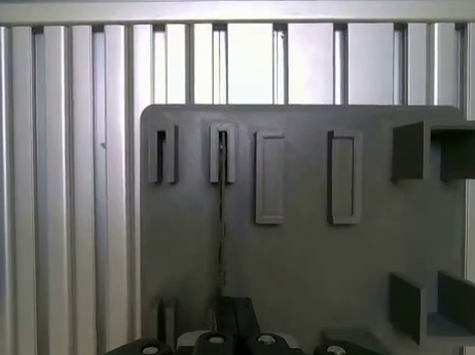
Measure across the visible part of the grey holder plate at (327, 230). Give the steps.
Actual size ≈ 20.8 cm
Edge pixels: (141, 233), (461, 243)
Size in the image = √((461 - 141)² + (243 - 233)²) = 320 px
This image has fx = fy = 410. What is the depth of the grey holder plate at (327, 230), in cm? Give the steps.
Depth = focal length · actual size / size in the image = 410 · 20.8 / 320 = 26.6 cm
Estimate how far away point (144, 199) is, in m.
0.261
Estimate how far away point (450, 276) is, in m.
0.249
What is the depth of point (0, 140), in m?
0.268
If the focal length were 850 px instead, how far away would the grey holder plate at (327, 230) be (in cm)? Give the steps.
Depth = focal length · actual size / size in the image = 850 · 20.8 / 320 = 55.2 cm
